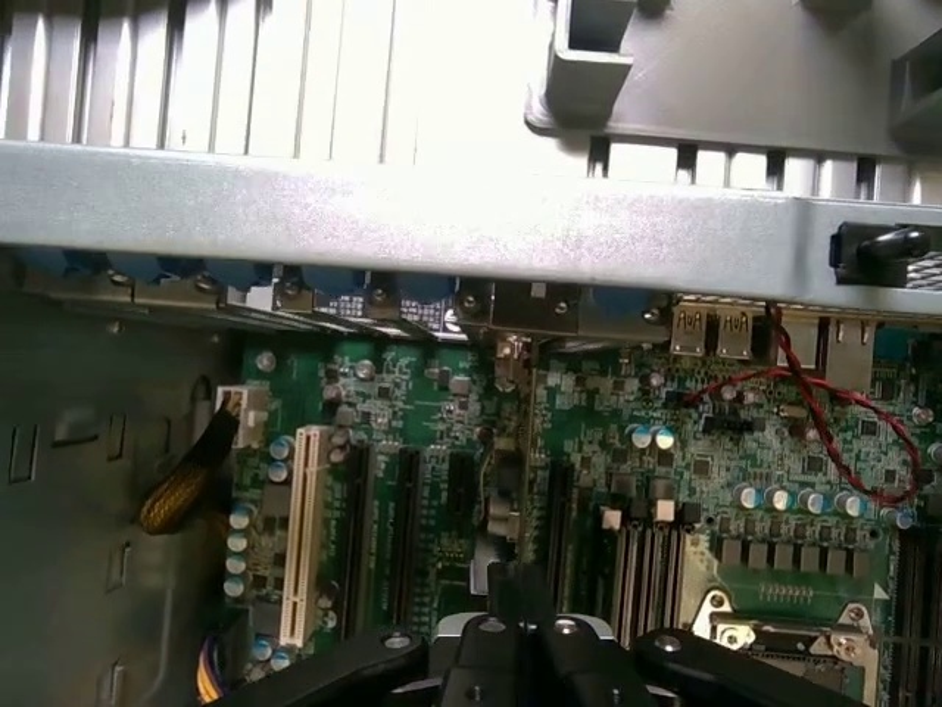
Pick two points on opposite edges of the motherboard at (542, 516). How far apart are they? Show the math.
Physical size ≈ 28.0 cm
Opposite edges: (234, 503), (918, 532)
Size in the image = √((918 − 234)² + (532 − 503)²) = 685 px
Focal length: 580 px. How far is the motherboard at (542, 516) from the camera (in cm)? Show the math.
Depth = focal length × physical size / size in the image = 580 × 28.0 / 685 = 23.7 cm
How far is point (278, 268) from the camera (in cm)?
13.1
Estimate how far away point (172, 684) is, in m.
0.220
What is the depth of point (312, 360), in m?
0.243
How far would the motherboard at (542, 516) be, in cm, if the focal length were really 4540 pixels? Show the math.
Depth = focal length × physical size / size in the image = 4540 × 28.0 / 685 = 185.6 cm
